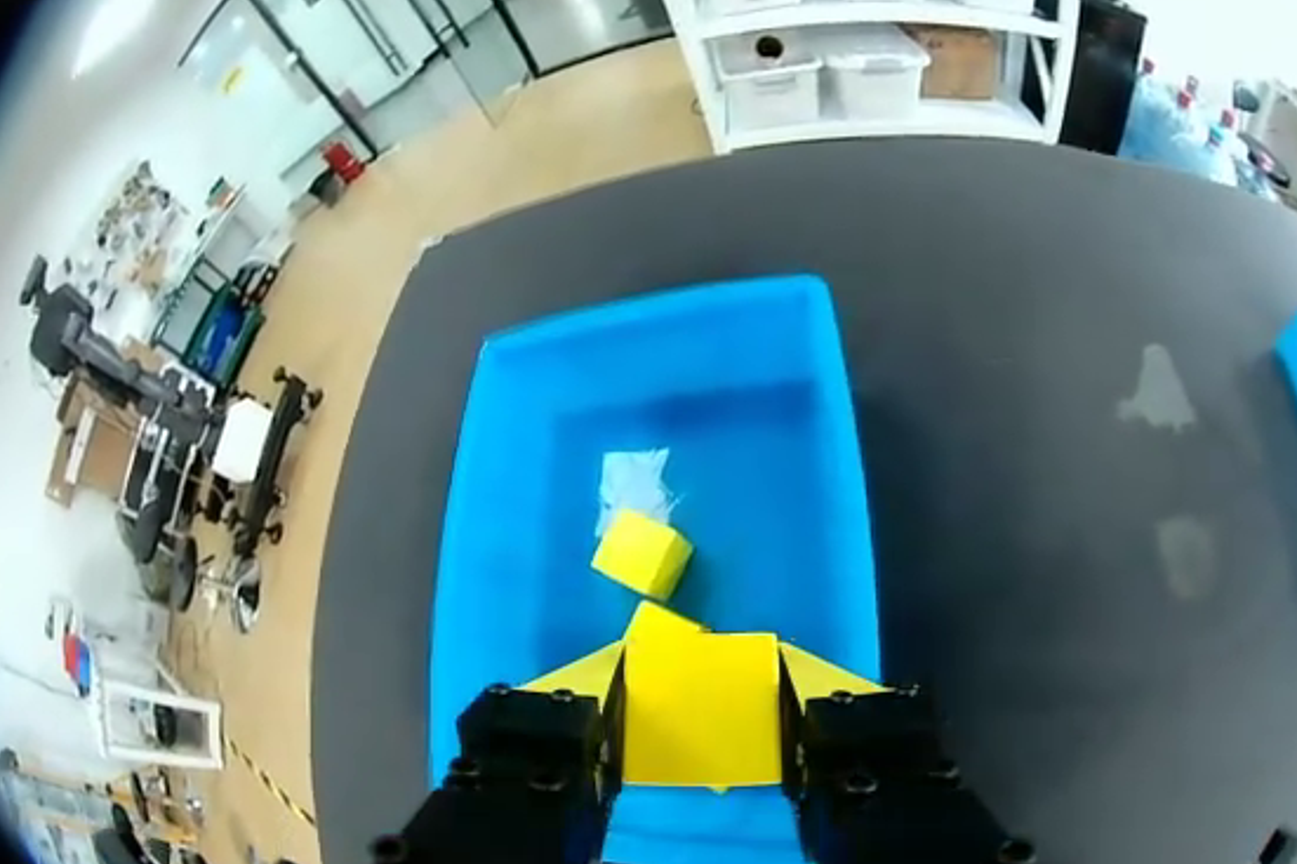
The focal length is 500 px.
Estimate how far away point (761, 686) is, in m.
0.101
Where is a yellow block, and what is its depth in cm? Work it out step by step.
Position in the image: (643, 556)
Endpoints: (626, 585), (658, 522)
Size in the image = √((658 - 626)² + (585 - 522)²) = 71 px
True size ≈ 3.0 cm
Distance from the camera = focal length × true size / size in the image = 500 × 3.0 / 71 = 21.1 cm
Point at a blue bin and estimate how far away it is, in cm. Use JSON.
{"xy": [721, 375], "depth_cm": 25.2}
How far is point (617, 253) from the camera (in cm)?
33.6
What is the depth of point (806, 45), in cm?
101.7
